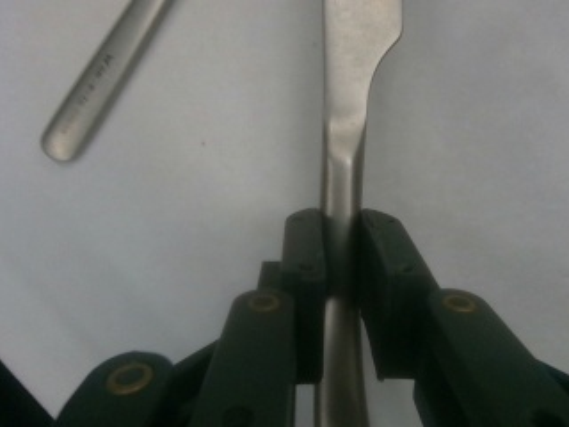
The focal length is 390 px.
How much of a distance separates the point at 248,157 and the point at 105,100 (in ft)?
0.165

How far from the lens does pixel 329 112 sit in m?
0.092

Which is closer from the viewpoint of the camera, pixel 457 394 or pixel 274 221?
pixel 457 394

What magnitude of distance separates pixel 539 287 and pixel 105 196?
0.143 meters

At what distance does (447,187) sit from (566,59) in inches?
2.19

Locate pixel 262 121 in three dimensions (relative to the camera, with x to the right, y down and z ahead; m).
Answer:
(-0.007, -0.030, 0.126)

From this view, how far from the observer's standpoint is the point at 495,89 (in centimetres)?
11.9

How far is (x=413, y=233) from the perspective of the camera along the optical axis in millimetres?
122

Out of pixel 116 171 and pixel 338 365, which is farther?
pixel 116 171

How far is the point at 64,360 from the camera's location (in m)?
0.132

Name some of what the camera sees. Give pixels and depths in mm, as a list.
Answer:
- knife (356, 80): 90 mm

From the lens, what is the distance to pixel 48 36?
13.1 centimetres

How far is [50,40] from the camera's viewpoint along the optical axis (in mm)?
131

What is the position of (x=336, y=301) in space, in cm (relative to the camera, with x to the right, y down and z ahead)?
(1.2, 2.0, 8.8)

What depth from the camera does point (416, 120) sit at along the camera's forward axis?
0.399ft

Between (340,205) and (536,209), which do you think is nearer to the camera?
(340,205)

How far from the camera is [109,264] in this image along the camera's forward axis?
13.0 cm
